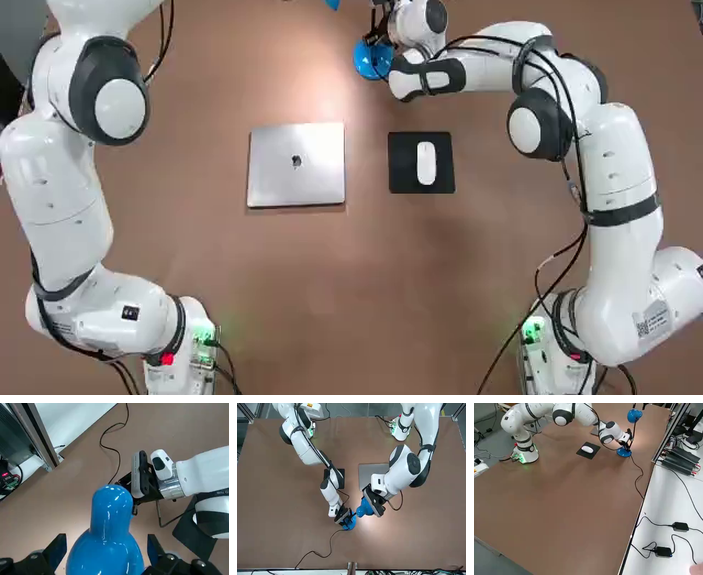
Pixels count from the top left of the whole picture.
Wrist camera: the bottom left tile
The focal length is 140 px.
Your fingertips get to the glossy blue cone-shaped lampshade at 107,546 if you move the hand 0.1 cm left, 1.9 cm down and 1.0 cm forward.
